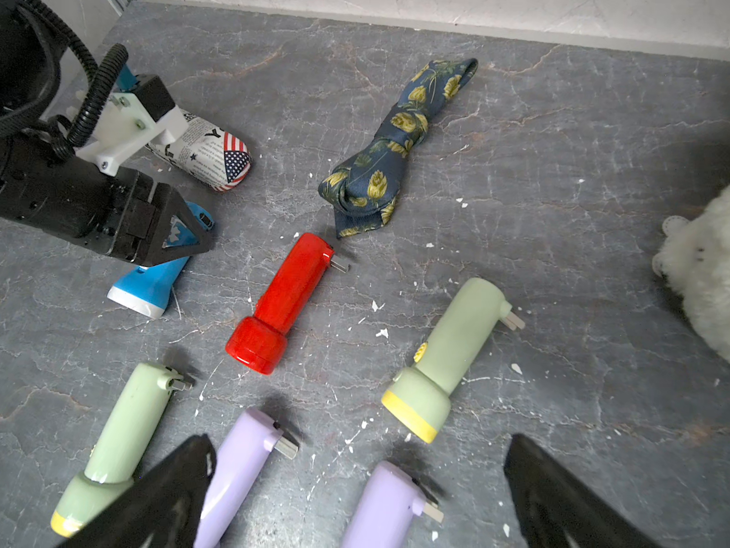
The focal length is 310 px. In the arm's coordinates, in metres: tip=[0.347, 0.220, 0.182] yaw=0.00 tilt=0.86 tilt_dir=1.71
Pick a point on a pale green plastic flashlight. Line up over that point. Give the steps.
Pale green plastic flashlight: pixel (417, 396)
Spot straight below the gripper: (397, 423)
Gap right in the image: about 0.017 m
Gap up in the image: about 0.018 m
Image right, in the arm's axes = (cos(yaw), sin(yaw)) = (cos(0.00), sin(0.00)) = (1.000, 0.000)
Image up, in the arm's axes = (-sin(yaw), cos(yaw)) = (0.000, 1.000)
Move = gap right * image right + gap up * image up = 0.017 * (1.000, 0.000) + 0.018 * (0.000, 1.000) = (0.017, 0.018) m
Target = tip + move = (0.347, 0.220) + (0.017, 0.018) = (0.364, 0.238) m
Distance to move = sqrt(0.017^2 + 0.018^2) = 0.025 m
Already lined up (within 0.02 m)? 0.025 >= 0.02, so no
